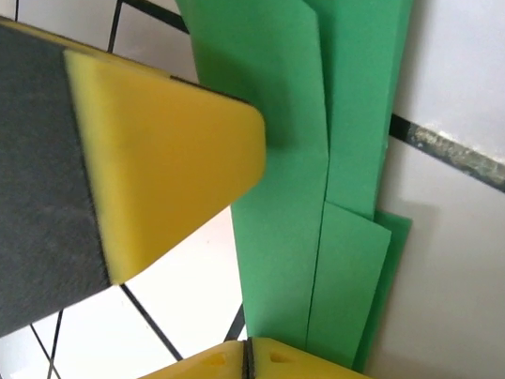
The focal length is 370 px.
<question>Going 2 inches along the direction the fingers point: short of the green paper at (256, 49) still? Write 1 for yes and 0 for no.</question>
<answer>0</answer>
